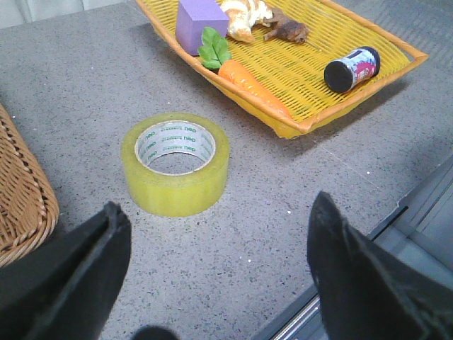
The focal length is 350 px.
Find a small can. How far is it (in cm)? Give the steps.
Position in the image: (352, 69)
Opposite edges: (326, 83), (379, 55)
Span in pixels = √((379 - 326)² + (83 - 55)²) = 60 px
True span ≈ 8.7 cm
Distance = focal length · true span / span in pixels = 350 · 8.7 / 60 = 50.7 cm
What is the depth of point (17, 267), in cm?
7.2
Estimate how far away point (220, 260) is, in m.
0.320
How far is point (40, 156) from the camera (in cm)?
39.7
